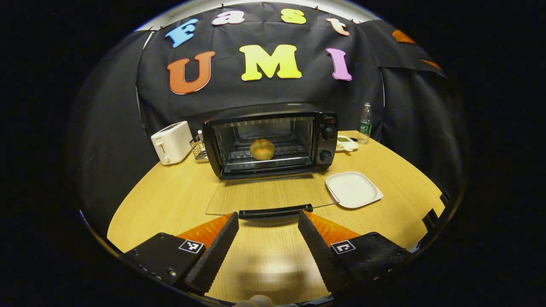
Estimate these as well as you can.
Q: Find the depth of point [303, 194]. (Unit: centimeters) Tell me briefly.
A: Point [303, 194] appears at a camera distance of 29.5 cm.
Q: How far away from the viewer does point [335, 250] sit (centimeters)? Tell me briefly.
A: Measured from the camera, point [335, 250] is 5.9 cm away.
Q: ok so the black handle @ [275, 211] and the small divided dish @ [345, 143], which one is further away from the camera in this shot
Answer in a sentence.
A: Of the black handle @ [275, 211] and the small divided dish @ [345, 143], the one sitting further away is the small divided dish.
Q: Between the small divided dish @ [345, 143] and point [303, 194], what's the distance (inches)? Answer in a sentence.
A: Between the small divided dish @ [345, 143] and point [303, 194], the distance is 12.9 in.
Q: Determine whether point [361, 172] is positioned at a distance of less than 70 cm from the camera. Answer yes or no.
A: Yes
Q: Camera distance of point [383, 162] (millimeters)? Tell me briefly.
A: Point [383, 162] has a depth from the camera of 362 mm.
